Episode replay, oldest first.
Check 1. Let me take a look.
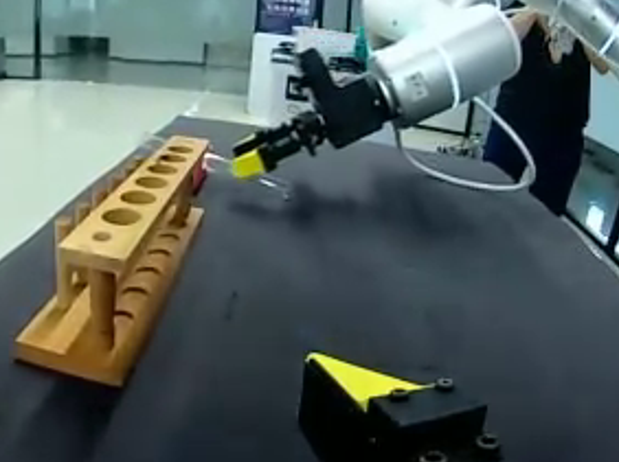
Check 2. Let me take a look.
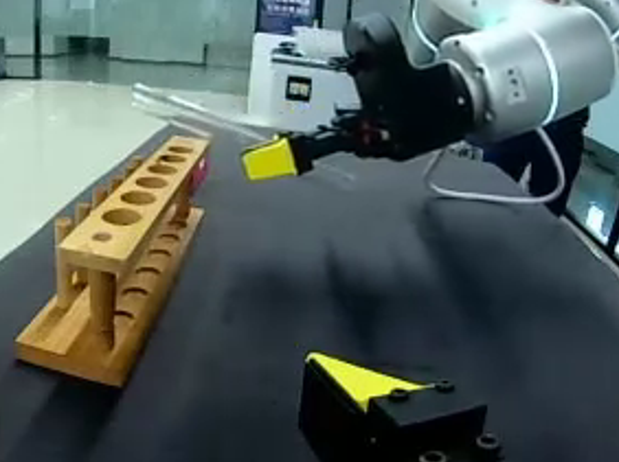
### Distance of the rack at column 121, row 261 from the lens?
21.3 centimetres.

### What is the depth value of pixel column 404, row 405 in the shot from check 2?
7.9 centimetres.

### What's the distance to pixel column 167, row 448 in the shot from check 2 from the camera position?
21.0 centimetres.

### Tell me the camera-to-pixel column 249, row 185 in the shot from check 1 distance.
61.2 centimetres.

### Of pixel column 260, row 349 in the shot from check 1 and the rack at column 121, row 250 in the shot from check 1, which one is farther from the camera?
Pixel column 260, row 349 in the shot from check 1.

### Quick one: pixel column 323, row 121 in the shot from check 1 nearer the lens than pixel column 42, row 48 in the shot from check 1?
Yes.

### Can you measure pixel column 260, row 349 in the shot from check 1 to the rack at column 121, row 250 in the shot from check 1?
12.3 centimetres.

